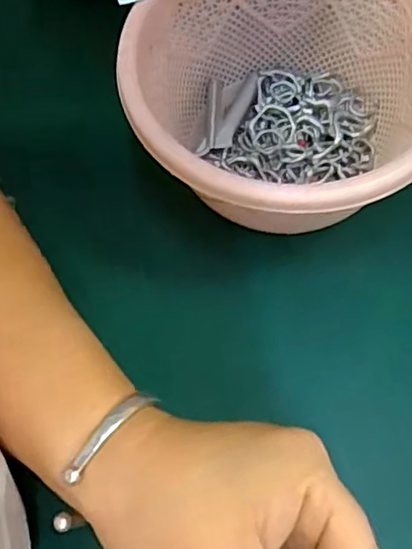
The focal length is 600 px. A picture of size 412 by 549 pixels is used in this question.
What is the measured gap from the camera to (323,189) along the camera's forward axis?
22.4 cm

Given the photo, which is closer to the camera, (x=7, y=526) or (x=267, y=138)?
(x=7, y=526)

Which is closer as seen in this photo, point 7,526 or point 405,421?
point 7,526

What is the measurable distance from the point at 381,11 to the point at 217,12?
83 millimetres

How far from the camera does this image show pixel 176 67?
301 millimetres

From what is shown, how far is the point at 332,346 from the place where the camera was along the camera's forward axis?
28.8 cm

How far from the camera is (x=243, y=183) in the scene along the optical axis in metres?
0.226

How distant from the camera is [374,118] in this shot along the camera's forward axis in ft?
1.047

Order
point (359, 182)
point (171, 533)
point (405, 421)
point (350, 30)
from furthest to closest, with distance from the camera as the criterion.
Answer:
point (350, 30), point (405, 421), point (359, 182), point (171, 533)

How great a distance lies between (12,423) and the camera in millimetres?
227

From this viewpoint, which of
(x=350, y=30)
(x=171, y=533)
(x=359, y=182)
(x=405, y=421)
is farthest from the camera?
(x=350, y=30)

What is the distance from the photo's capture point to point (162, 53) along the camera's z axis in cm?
28.5

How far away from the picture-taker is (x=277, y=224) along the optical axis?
0.985ft

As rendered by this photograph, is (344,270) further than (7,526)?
Yes

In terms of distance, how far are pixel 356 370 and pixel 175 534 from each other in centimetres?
12.8

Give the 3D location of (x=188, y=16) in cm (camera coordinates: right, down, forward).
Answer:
(-0.9, -12.8, 28.9)

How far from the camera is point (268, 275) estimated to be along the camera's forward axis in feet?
0.982

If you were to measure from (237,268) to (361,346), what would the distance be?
0.234ft

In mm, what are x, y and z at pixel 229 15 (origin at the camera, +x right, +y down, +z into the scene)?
(12, -137, 306)

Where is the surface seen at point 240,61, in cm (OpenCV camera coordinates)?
(2.0, -12.2, 33.3)

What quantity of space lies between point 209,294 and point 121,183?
0.076m

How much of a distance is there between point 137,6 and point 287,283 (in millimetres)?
148
